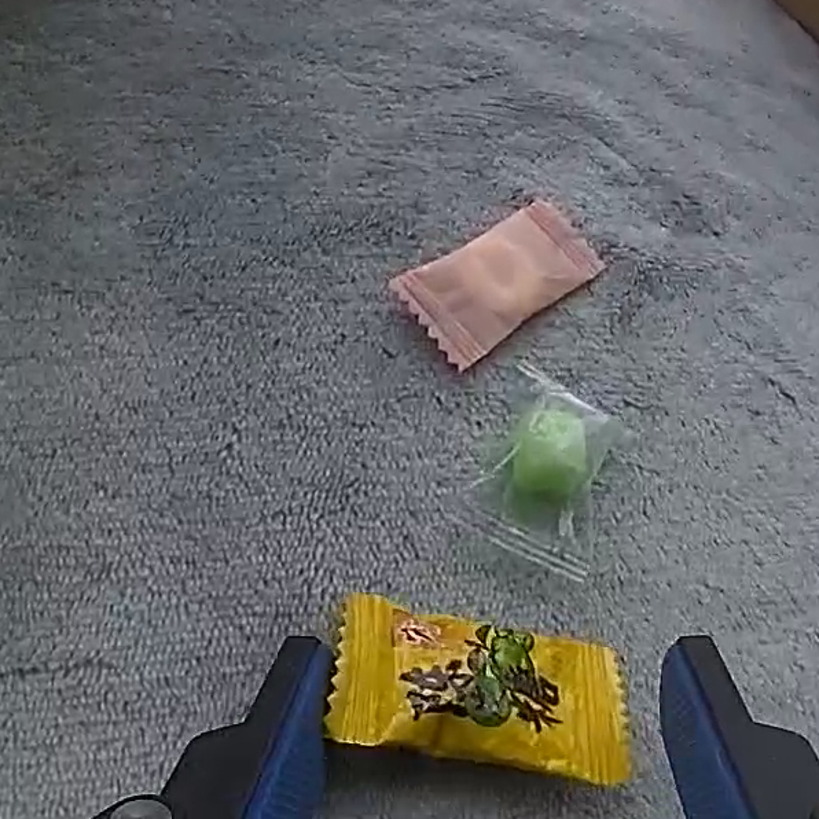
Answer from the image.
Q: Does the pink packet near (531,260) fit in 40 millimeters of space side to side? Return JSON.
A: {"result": true}
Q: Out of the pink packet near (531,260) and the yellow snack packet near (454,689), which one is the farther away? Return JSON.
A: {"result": "pink packet"}
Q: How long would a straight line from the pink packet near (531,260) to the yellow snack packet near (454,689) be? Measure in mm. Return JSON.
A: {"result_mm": 91}
